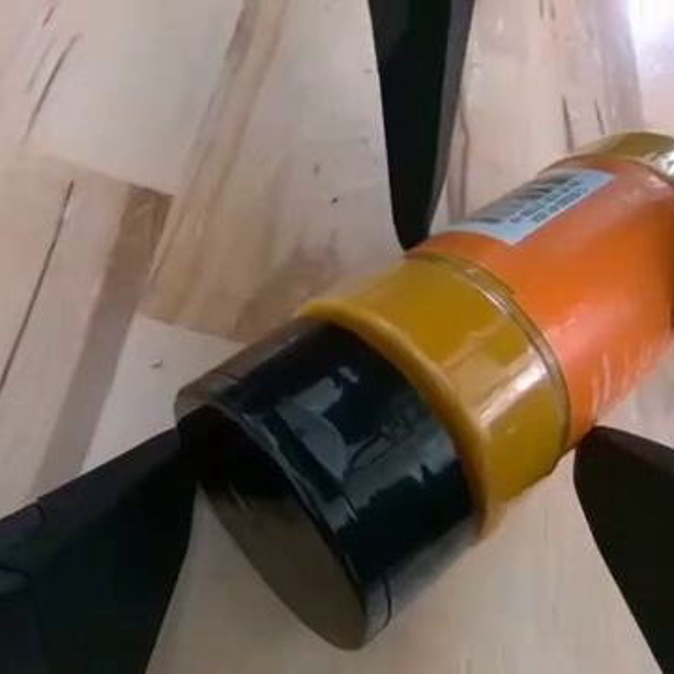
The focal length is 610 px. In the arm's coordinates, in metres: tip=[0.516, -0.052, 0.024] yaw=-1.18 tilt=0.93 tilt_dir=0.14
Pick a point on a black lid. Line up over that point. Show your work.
Black lid: at (313, 433)
Going straight down, the gripper lands at: (388, 449)
Error right in the image ≈ -0.025 m
Error up in the image ≈ -0.013 m (as if seen from straight overhead; perspective puts the point's pixel above the landing spot)
Image right, in the arm's axes = (cos(yaw), sin(yaw)) = (cos(-1.18), sin(-1.18)) = (0.381, -0.925)
Image up, in the arm's axes = (-sin(yaw), cos(yaw)) = (0.925, 0.381)
Move = error right × image right + error up × image up = -0.025 × (0.381, -0.925) + (-0.013) × (0.925, 0.381) = (-0.022, 0.018) m
New position = tip + move = (0.516, -0.052) + (-0.022, 0.018) = (0.494, -0.034) m
Distance to move = √((-0.022)² + 0.018²) = 0.028 m
Lined up already (within 0.02 m)? 0.028 ≥ 0.02, so no
